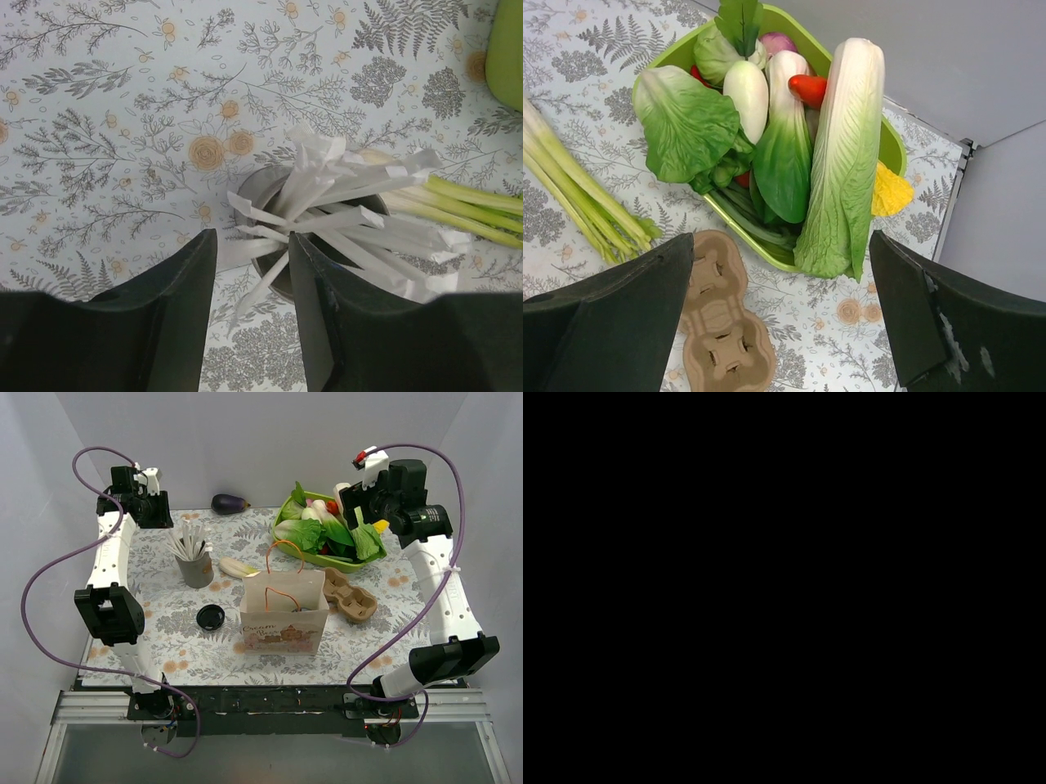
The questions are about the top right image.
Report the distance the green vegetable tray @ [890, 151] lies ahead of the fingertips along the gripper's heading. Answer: 29.3 centimetres
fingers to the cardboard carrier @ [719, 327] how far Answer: 29.4 centimetres
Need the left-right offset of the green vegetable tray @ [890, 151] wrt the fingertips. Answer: Right by 16.4 centimetres
